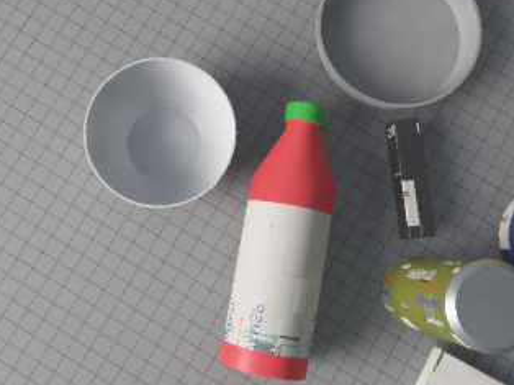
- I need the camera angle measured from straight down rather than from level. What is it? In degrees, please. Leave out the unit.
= 7
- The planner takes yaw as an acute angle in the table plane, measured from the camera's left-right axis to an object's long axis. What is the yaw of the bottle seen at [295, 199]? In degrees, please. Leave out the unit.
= 80
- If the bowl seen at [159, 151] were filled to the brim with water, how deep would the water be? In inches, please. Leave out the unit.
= 2.0
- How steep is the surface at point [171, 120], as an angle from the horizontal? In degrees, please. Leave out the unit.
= 0
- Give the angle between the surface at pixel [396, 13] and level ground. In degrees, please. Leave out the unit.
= 0
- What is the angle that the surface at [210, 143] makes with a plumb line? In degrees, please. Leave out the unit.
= 45
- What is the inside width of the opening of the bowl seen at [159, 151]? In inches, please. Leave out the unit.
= 4.2
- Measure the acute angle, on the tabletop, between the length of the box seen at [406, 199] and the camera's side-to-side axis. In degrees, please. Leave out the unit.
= 84
